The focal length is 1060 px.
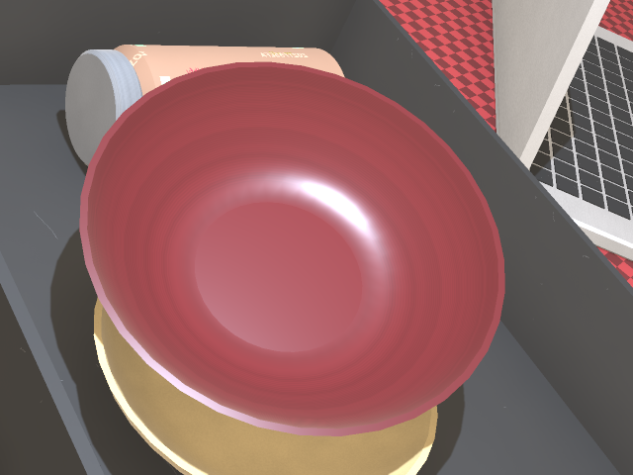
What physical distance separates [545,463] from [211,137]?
8.74 inches

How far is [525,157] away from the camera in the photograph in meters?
0.64

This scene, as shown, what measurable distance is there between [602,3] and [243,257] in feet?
0.84

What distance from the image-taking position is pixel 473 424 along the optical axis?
50.8 centimetres

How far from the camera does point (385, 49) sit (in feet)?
2.06

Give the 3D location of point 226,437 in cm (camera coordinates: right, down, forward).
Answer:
(-3.7, 8.3, 43.6)

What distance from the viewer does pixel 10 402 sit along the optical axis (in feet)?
1.18

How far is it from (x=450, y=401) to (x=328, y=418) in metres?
0.11

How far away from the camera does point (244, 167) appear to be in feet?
1.62

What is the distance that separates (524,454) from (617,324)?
78mm

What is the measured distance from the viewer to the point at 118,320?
396 millimetres

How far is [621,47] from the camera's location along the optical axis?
90.4 centimetres

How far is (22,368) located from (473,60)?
0.53 meters

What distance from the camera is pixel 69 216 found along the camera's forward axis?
1.640 feet

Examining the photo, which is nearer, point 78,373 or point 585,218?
point 78,373

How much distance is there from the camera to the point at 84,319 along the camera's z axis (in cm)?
45.7

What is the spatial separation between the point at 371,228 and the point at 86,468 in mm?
216

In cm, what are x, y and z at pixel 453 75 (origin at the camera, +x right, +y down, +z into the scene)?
(10.0, -11.8, 77.2)

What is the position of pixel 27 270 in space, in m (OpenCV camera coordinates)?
(-0.128, 0.015, 0.464)
